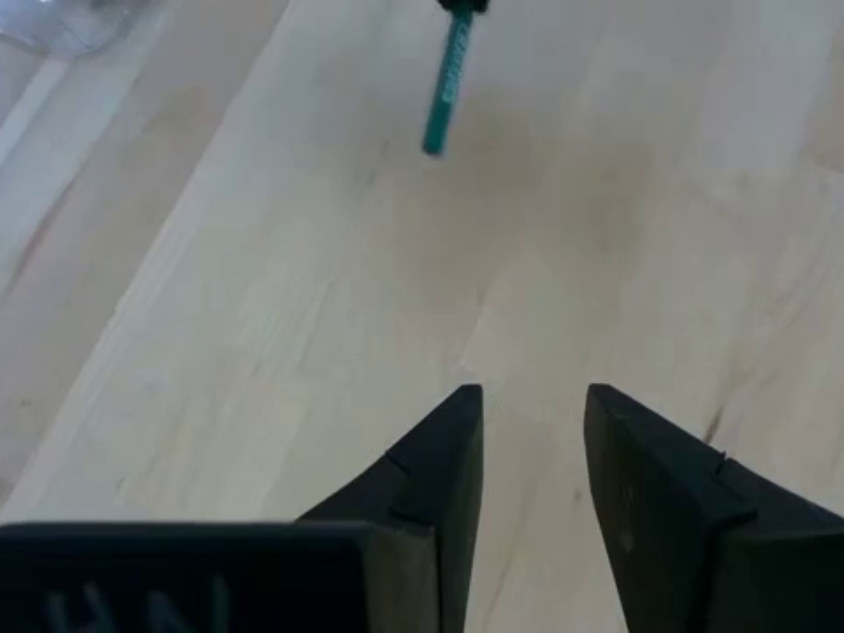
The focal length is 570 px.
The teal crayon @ column 445, row 87 closer than 4.7 inches to the fingertips? Answer yes or no.
No
